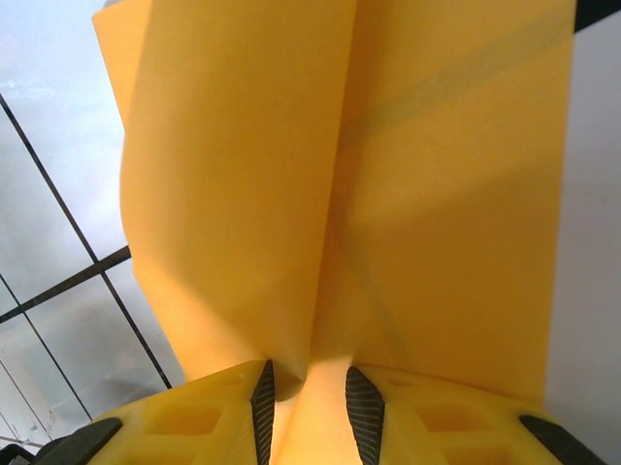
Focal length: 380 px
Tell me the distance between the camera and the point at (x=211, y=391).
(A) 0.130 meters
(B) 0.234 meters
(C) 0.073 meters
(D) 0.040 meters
C
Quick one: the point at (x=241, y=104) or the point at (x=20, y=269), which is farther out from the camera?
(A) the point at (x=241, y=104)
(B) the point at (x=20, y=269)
B
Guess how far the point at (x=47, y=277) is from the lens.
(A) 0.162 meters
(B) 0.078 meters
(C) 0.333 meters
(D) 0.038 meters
A
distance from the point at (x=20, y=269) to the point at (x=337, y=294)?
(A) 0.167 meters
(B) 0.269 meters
A
